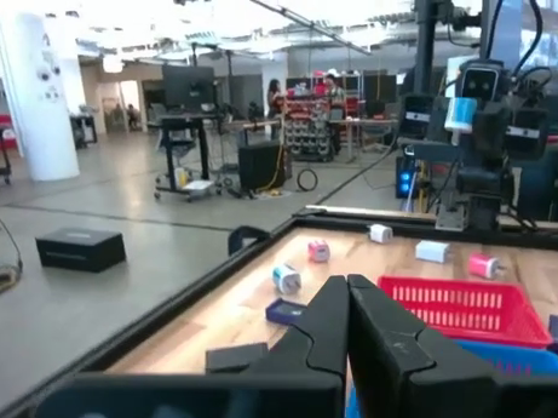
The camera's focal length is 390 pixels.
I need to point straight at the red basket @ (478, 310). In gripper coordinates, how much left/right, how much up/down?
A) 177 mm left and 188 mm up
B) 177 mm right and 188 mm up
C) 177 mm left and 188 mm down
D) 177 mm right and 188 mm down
D
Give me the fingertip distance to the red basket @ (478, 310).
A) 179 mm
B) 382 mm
B
